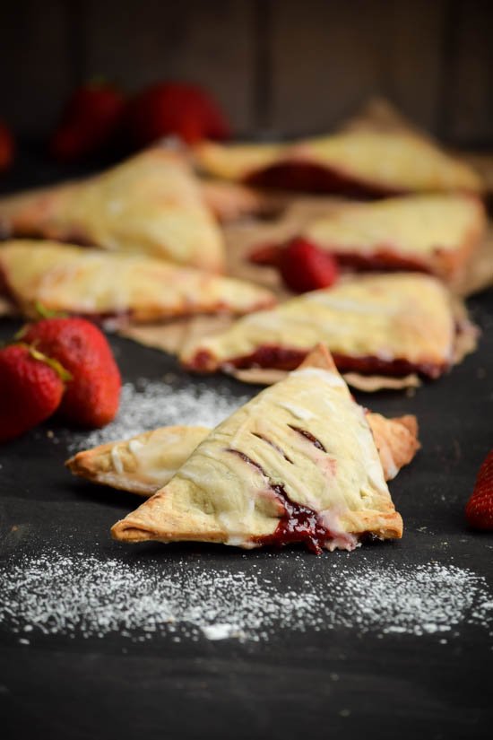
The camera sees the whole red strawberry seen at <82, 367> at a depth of 61.9 cm.
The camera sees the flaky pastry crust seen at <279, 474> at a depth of 53.9 cm.
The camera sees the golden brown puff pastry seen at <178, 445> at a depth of 57.2 cm.
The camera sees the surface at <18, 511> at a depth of 55.9 cm.
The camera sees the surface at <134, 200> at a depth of 82.7 cm.
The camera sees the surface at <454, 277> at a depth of 80.6 cm.
